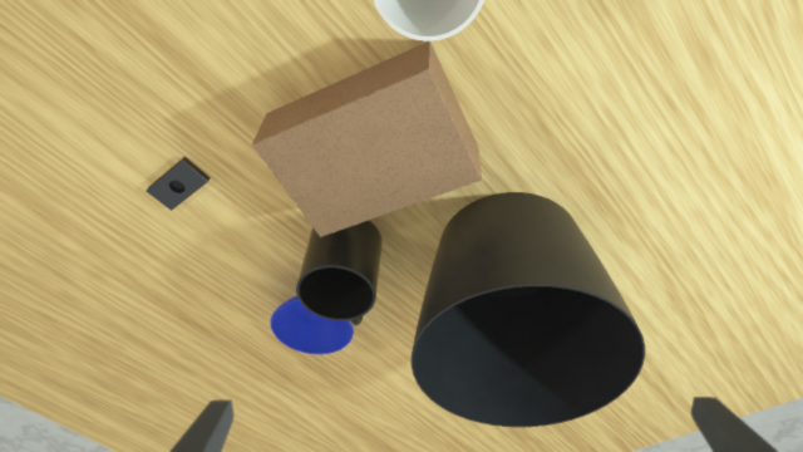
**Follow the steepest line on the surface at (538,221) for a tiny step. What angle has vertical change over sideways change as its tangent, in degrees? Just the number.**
80

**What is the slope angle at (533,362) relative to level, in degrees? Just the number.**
80

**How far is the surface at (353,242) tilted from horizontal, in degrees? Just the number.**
90

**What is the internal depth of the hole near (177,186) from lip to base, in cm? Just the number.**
0.7

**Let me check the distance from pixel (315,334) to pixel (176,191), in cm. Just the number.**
24.7

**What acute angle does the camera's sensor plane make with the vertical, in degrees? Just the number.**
50

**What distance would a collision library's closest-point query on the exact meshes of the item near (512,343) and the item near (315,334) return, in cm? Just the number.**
11.0

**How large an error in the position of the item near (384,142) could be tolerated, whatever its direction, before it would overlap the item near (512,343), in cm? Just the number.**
4.8

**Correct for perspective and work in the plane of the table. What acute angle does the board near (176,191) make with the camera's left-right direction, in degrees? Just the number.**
39

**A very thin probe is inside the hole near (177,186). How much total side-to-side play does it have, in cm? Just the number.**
1.7

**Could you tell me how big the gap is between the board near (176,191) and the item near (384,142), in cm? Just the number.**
9.9

